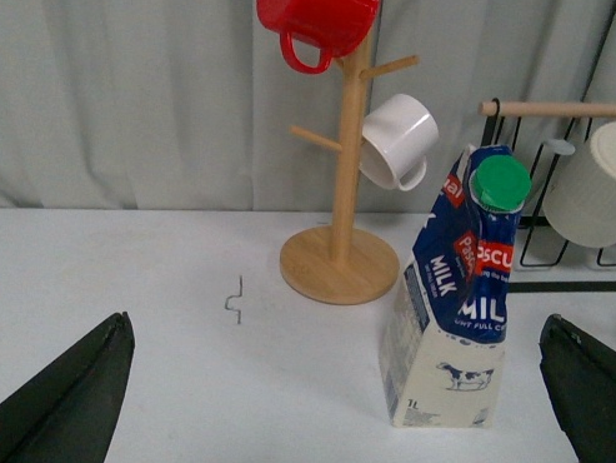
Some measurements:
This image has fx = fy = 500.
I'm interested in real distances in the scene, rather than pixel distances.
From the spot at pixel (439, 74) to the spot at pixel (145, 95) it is 11.8 in.
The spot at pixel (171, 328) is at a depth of 17.8 in.
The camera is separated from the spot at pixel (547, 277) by 21.5 in.
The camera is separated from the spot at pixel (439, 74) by 19.8 in.
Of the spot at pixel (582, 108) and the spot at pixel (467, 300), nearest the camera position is the spot at pixel (467, 300).
